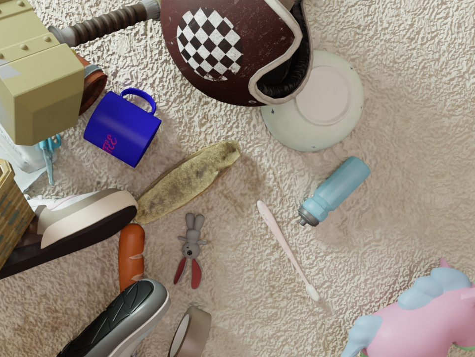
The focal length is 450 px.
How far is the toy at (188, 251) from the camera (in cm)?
69.1
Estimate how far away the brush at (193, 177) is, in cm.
67.7
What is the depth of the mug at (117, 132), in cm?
65.9
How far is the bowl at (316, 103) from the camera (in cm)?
66.3
